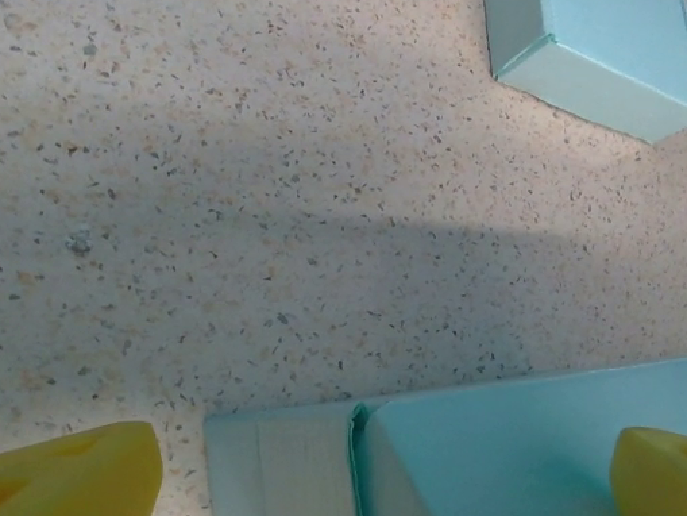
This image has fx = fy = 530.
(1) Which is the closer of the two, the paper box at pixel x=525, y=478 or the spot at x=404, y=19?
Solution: the paper box at pixel x=525, y=478
